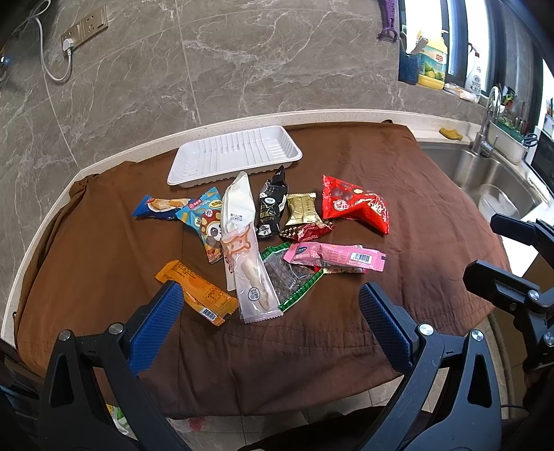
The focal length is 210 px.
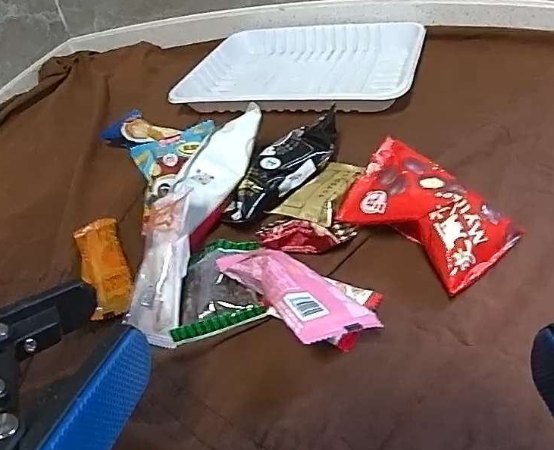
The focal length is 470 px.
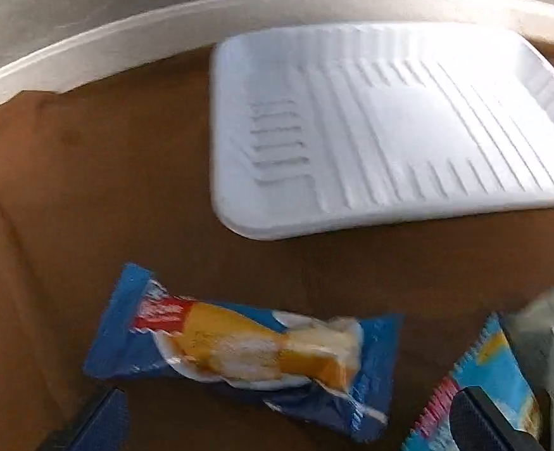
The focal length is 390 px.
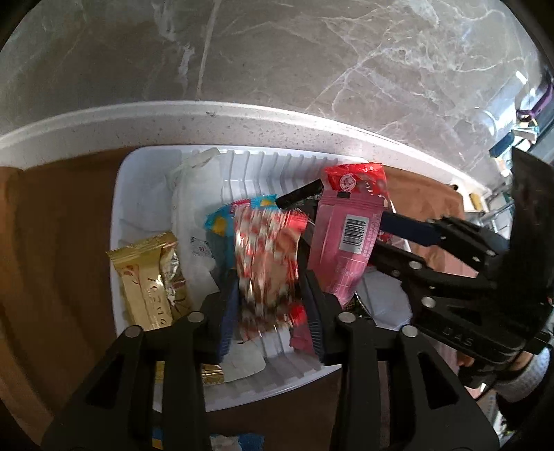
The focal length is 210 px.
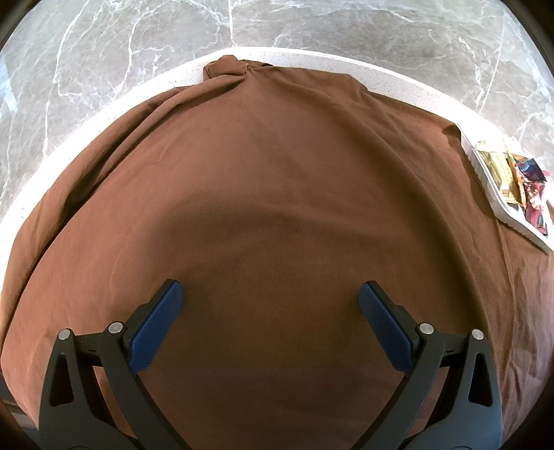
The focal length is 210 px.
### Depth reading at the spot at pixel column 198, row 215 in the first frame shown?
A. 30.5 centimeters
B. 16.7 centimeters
A.

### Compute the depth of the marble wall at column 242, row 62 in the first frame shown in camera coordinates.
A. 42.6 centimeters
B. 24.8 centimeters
A.

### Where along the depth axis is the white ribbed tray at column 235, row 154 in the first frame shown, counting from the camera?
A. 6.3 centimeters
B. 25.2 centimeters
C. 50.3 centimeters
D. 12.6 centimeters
C.

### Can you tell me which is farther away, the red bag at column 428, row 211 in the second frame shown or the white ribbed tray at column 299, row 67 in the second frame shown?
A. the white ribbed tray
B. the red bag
A.

